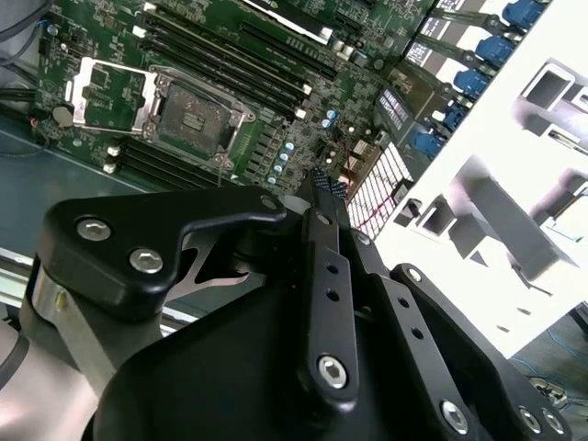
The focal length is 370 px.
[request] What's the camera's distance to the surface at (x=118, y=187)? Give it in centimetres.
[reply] 36.7
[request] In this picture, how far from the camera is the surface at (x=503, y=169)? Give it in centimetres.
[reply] 37.8
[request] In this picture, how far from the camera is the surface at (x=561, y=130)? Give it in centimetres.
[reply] 32.8
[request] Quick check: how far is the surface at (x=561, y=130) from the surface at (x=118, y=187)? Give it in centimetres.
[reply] 42.6
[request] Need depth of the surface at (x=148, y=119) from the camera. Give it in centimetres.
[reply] 34.2
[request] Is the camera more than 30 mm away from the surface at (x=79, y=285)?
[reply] Yes.
